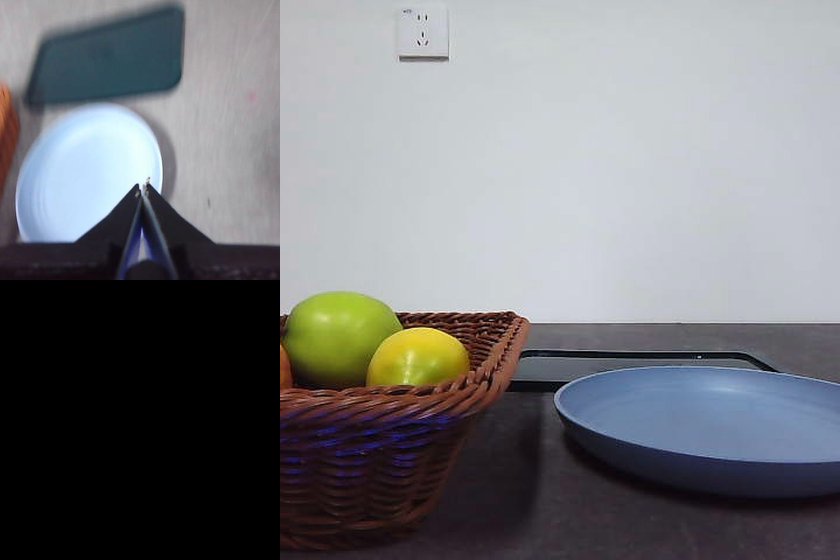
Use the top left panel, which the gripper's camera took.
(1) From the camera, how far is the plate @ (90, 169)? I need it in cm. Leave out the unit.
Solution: 36.1
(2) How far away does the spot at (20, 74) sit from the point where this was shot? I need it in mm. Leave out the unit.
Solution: 488
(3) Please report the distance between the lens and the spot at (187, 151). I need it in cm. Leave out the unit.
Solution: 31.8
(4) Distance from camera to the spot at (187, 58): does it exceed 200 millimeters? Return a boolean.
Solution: true
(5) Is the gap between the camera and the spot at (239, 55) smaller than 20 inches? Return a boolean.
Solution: true
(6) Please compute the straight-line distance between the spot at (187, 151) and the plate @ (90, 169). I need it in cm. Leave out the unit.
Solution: 13.1
